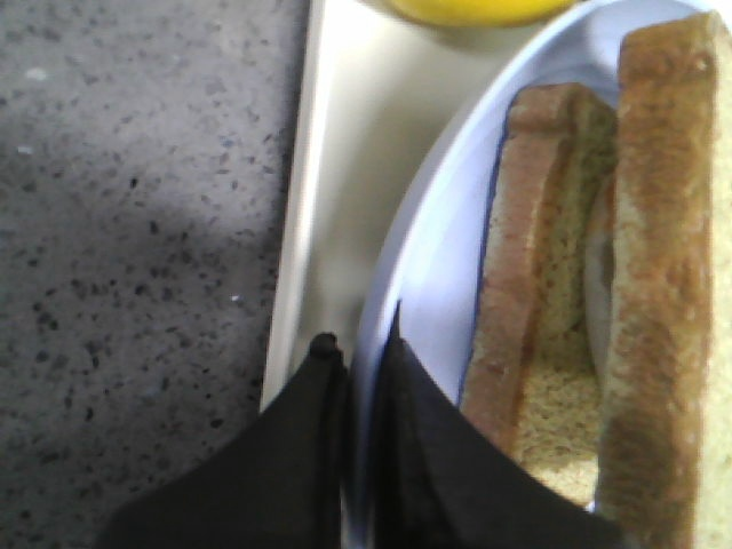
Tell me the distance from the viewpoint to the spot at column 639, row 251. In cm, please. 11.8 cm
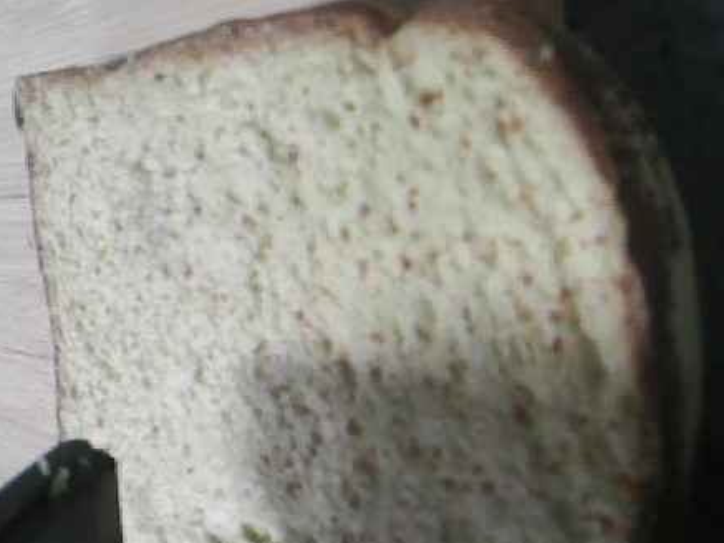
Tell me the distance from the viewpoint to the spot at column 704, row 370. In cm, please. 12.0 cm
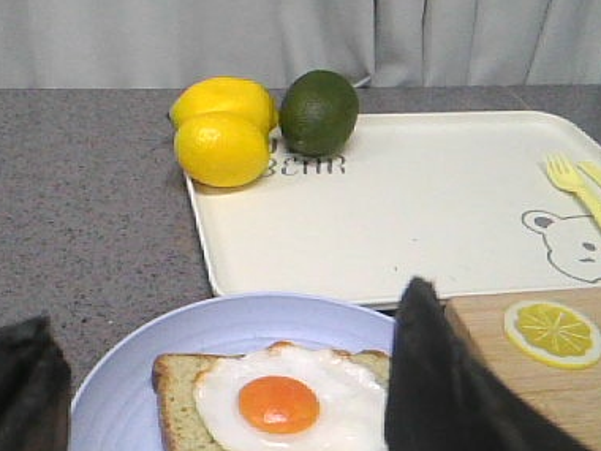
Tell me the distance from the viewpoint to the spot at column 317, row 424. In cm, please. 37.8 cm
